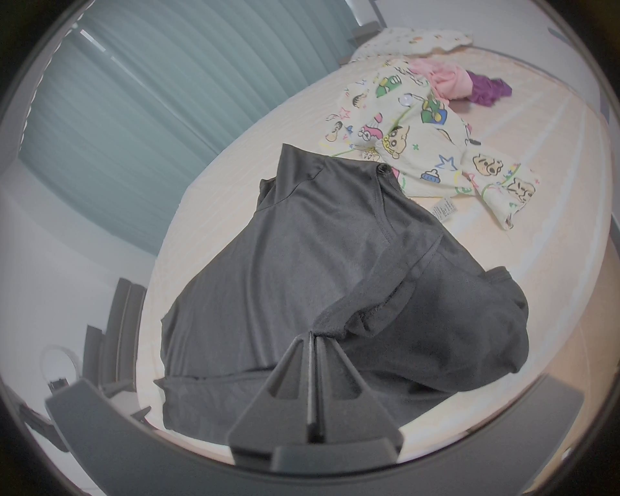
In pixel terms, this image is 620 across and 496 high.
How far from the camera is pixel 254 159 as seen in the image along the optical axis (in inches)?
19.98

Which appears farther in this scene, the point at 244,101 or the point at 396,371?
the point at 244,101

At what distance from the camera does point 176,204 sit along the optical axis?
1467 millimetres

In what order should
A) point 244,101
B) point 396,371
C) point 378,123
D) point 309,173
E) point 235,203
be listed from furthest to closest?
point 244,101 > point 235,203 > point 309,173 > point 378,123 > point 396,371

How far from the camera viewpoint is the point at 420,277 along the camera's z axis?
128 millimetres

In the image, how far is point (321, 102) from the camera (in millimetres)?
506

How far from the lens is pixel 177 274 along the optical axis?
426mm

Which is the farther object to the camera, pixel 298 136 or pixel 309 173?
pixel 298 136

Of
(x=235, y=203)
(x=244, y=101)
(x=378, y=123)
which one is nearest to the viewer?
(x=378, y=123)

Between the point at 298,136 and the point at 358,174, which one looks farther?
the point at 298,136

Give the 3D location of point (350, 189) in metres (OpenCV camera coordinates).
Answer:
(0.058, -0.083, 0.227)

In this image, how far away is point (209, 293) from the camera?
0.922ft

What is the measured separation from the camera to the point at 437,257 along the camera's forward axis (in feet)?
0.418

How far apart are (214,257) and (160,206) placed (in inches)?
72.83

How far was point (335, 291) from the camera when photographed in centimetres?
17.3

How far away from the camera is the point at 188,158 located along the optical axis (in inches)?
47.10

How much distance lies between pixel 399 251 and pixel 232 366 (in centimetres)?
25.1

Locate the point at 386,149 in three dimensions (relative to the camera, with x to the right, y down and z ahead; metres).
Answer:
(0.093, -0.120, 0.175)

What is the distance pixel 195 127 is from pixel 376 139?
62.61 inches

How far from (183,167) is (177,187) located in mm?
235

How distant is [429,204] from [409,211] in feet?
0.097

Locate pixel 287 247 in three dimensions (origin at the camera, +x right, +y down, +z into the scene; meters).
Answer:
(-0.031, -0.001, 0.235)

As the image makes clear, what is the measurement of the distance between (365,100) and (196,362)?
52.6 cm
